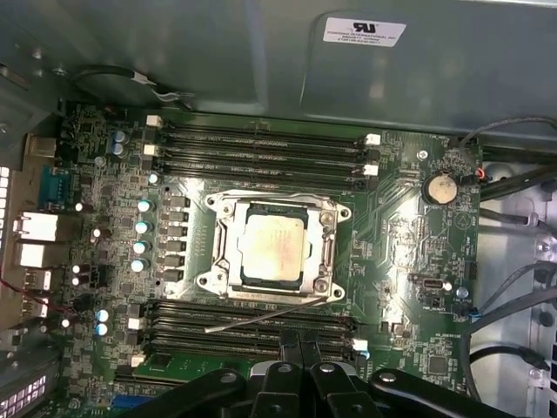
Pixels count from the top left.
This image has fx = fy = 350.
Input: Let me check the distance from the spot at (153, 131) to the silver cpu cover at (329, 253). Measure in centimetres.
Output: Approximately 14.3 centimetres.
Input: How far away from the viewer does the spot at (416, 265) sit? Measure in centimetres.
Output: 24.2 centimetres.
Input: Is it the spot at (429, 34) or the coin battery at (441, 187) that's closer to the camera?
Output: It looks like the spot at (429, 34) is nearer.
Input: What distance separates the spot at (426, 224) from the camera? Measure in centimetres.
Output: The spot at (426, 224) sits about 24.3 centimetres away.
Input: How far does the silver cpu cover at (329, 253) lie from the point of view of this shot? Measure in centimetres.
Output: About 23.6 centimetres from the camera.
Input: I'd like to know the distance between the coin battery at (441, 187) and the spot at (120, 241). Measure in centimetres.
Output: Looks like 22.7 centimetres.
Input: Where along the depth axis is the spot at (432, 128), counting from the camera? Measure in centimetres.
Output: 24.1 centimetres from the camera.
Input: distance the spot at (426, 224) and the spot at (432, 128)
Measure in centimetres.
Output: That's roughly 6.7 centimetres.
